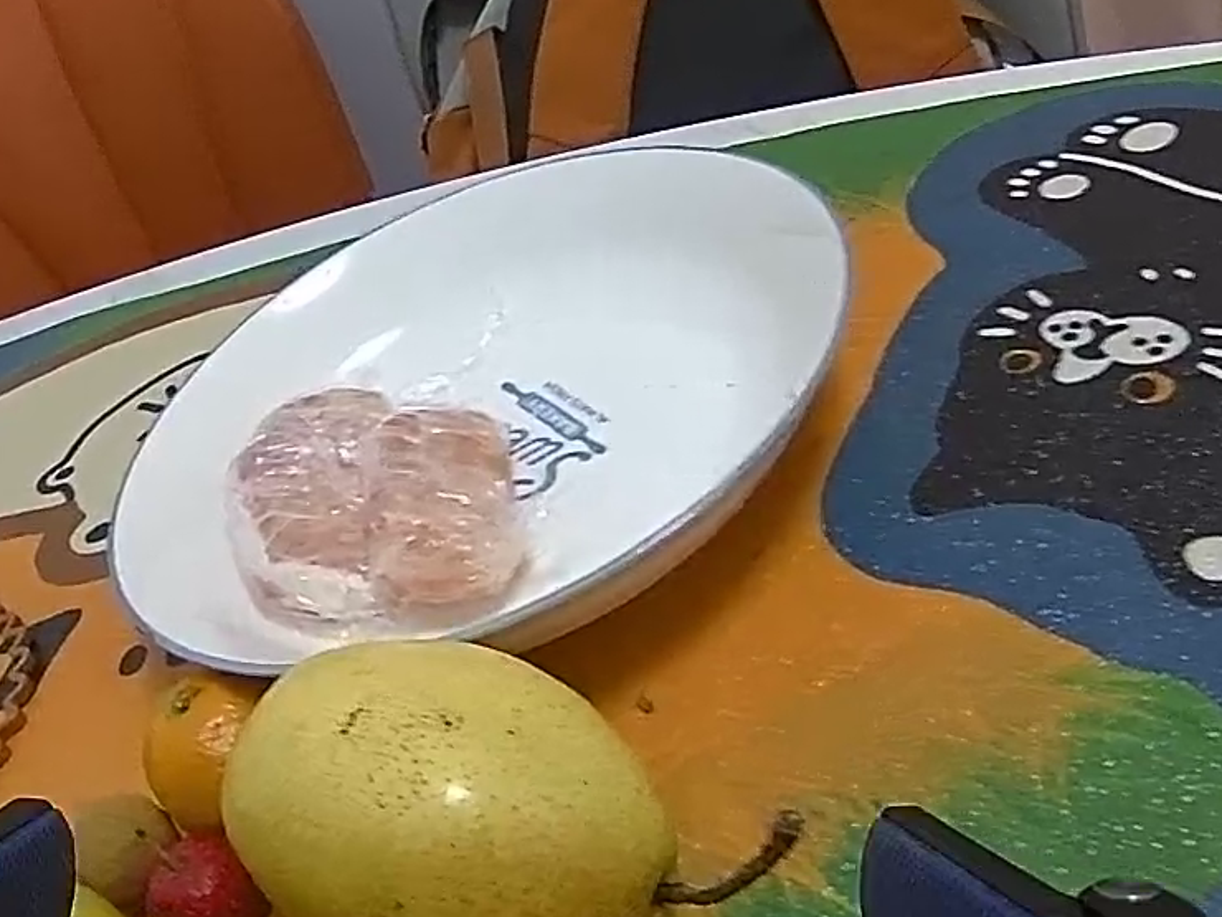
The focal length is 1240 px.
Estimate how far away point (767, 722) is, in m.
0.24
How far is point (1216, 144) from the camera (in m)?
0.31
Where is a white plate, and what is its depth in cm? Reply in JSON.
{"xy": [641, 308], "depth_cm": 35.5}
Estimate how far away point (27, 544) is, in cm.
43.9
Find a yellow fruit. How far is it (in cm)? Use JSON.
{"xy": [440, 815], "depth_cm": 19.0}
